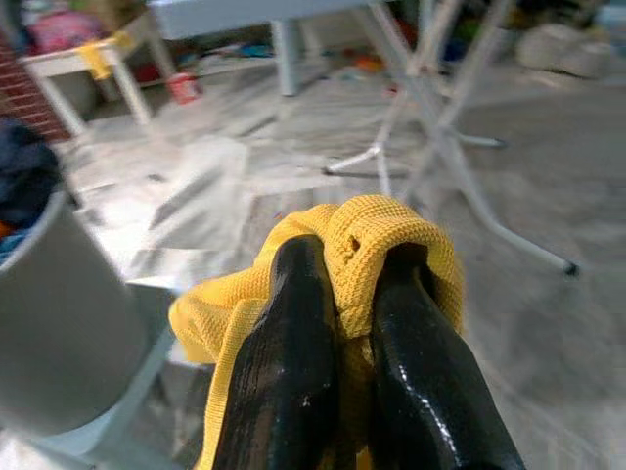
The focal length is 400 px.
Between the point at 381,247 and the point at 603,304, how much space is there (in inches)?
40.40

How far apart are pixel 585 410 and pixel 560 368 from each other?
0.082 m

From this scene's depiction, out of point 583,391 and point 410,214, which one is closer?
point 410,214

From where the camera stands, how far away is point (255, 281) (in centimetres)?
11.3

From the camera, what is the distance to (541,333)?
851 millimetres

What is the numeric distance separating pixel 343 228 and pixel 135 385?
719 millimetres

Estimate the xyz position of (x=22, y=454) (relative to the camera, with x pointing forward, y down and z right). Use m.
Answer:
(0.878, 0.479, -0.635)

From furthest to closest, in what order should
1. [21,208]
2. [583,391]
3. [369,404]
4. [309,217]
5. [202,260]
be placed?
[202,260] → [583,391] → [21,208] → [309,217] → [369,404]

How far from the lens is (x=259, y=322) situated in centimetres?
6.5

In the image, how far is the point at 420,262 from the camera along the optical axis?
0.074m

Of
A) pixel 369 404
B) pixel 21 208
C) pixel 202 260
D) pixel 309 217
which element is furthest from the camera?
pixel 202 260

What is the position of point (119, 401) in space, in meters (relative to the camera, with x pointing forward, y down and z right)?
(0.652, 0.273, -0.316)

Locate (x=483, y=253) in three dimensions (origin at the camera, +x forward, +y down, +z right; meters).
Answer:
(1.011, 0.047, 0.431)

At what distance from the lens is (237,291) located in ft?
0.380

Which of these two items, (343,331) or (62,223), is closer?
(343,331)

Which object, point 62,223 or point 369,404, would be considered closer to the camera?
point 369,404

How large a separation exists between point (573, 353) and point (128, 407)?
85.8 centimetres

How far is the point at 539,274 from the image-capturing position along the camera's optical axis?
93.9cm

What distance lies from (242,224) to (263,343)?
1.240 m

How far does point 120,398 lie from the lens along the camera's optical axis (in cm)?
65.5

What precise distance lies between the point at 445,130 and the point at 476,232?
37.7 centimetres

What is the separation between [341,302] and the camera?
0.067 m

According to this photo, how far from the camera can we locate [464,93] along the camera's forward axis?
766mm
